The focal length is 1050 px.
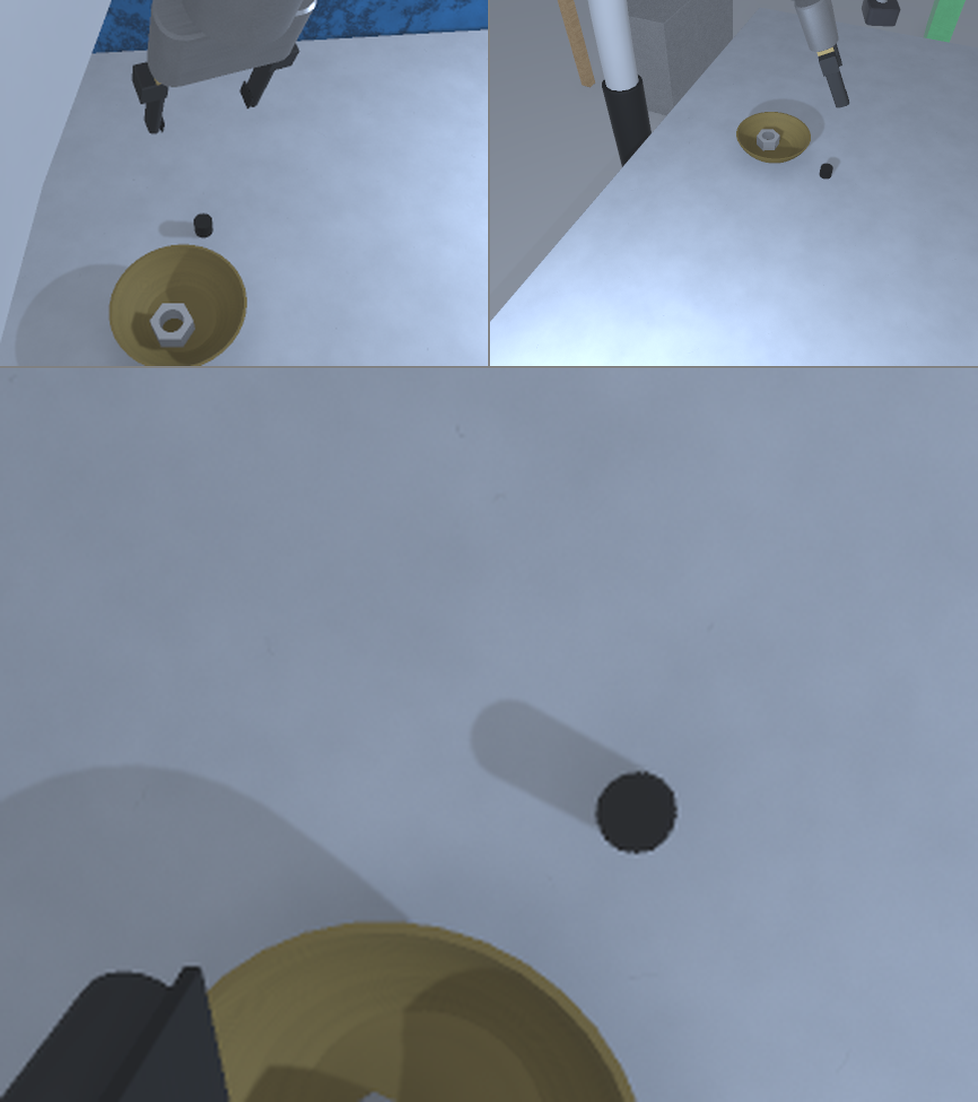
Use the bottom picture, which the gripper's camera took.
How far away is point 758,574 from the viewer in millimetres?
294

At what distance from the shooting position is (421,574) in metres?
0.313

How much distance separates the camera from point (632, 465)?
0.987 feet

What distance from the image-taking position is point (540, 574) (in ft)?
1.004

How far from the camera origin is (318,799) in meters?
0.319

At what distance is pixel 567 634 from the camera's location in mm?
304

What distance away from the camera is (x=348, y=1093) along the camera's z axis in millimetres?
312
